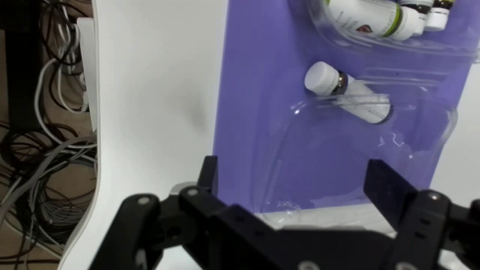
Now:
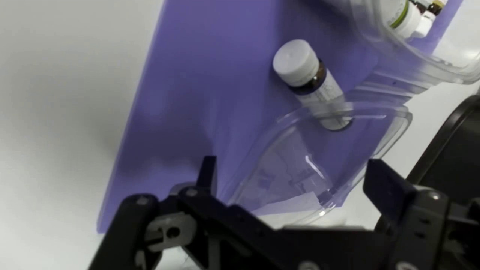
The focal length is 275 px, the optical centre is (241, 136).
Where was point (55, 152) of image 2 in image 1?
[177, 165]
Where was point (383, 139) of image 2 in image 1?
[453, 121]
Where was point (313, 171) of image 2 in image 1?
hidden
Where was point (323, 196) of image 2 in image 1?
hidden
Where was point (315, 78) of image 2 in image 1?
[339, 86]
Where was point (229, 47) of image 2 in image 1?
[270, 78]
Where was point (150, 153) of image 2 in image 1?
[231, 160]
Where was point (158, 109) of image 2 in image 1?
[231, 129]
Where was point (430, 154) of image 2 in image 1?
out of view
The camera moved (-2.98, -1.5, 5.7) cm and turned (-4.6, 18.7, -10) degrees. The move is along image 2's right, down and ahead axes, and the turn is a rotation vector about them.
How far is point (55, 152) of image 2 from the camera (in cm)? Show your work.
In image 1: (177, 165)
Lens distortion: small
Corrected for the turn = (177, 165) rotated by (4.6, -18.7, 10) degrees = (69, 124)
Shift in y = 124 - 152 = -28 px
Pixels from centre = 124 - 136 = -12 px
Depth = (focal length * move down - pixels from centre * move ahead) / shift = (275 * (-1.5) - (-12) * 5.7) / (-28) = (-412.5 - (-68.4)) / (-28) = -344.1 / (-28) = 12.3 cm
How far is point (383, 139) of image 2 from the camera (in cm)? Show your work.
In image 1: (453, 121)
Lens distortion: small
Corrected for the turn = (453, 121) rotated by (4.6, -18.7, 10) degrees = (337, 127)
Shift in x = 337 - 383 = -46 px
Pixels from centre = 337 - 241 = 96 px
Depth = (focal length * move right - pixels from centre * move ahead) / shift = (275 * (-2.98) - 96 * 5.7) / (-46) = (-819.5 - 547.2) / (-46) = -1366.7 / (-46) = 29.7 cm
